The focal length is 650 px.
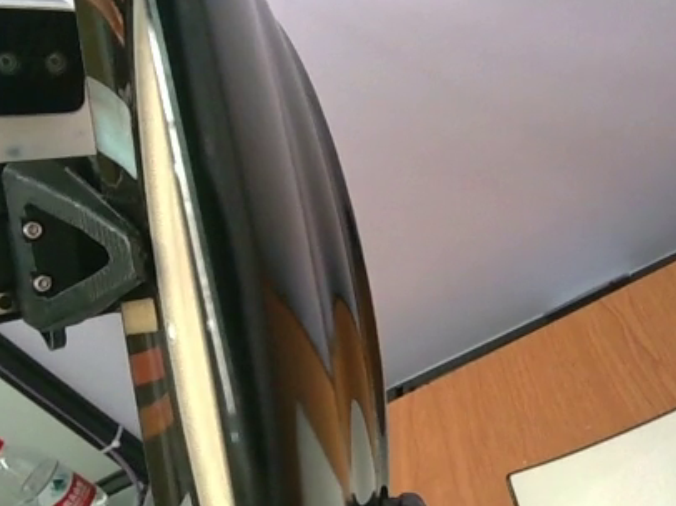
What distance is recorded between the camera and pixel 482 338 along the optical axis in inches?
27.79

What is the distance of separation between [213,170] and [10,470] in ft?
2.857

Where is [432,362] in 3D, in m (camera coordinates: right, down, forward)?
(0.106, 0.123, 0.730)

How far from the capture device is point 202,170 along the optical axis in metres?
0.062

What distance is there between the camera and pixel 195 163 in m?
0.062

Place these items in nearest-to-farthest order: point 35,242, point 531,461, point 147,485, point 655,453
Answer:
point 35,242
point 655,453
point 531,461
point 147,485

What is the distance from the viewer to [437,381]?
2.069ft

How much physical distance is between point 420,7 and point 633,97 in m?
0.195

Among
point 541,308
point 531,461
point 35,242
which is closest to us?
point 35,242

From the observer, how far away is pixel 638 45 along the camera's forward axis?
0.533 meters

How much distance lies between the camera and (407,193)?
619 mm

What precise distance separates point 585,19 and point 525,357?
0.932 feet

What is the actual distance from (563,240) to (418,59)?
0.746 ft

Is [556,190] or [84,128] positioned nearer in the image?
[84,128]

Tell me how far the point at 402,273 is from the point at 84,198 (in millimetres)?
467

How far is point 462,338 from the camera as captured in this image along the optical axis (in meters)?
0.708

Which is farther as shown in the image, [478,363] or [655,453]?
[478,363]

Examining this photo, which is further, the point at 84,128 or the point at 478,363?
the point at 478,363

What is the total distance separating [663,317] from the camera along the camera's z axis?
1.690 feet

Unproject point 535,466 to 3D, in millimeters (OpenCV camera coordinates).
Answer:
(142, 154, 460)

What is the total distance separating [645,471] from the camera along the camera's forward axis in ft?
1.342

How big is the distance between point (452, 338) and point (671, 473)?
0.327m

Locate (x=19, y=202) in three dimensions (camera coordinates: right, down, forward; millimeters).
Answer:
(-120, -19, 246)
